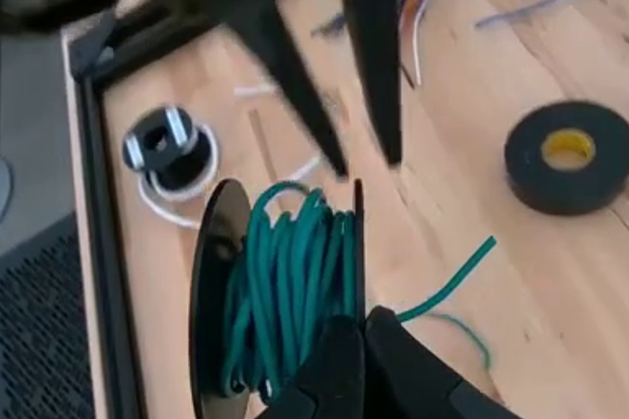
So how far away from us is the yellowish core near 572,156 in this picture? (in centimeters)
33.5
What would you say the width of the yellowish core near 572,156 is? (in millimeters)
30
